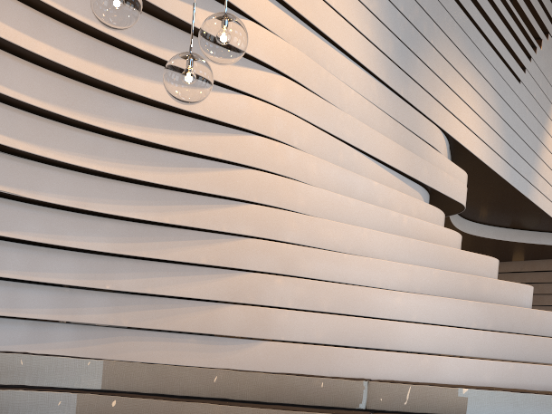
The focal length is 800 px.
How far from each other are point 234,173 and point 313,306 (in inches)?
33.5

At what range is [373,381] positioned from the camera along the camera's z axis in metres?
4.33

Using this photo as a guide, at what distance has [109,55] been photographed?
3.74 metres

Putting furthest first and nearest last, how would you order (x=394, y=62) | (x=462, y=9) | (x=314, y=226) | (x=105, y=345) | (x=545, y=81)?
(x=545, y=81) → (x=462, y=9) → (x=394, y=62) → (x=314, y=226) → (x=105, y=345)

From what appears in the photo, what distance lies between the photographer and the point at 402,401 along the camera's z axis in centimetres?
434

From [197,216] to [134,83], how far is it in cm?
74

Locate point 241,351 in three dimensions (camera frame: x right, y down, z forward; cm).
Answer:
(-19, 77, 423)

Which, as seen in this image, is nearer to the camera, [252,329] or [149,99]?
[149,99]

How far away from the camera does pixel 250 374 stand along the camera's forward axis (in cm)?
421

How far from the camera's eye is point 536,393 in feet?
15.0

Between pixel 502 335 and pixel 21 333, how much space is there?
2.90 meters

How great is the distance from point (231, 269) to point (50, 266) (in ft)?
3.26

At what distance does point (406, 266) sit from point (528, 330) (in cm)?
101

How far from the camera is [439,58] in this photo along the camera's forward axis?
651cm

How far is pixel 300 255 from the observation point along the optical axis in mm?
4443

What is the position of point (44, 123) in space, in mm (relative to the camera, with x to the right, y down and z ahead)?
(-1022, -359, 3648)

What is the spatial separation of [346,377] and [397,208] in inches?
58.9

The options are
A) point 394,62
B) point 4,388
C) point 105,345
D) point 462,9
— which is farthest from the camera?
point 462,9

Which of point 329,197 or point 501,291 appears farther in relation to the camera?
point 501,291

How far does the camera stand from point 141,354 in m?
4.13

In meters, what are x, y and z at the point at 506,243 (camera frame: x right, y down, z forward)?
(3.26, 0.51, 11.37)

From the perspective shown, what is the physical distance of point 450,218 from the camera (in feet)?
31.9

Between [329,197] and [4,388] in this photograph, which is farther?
[329,197]
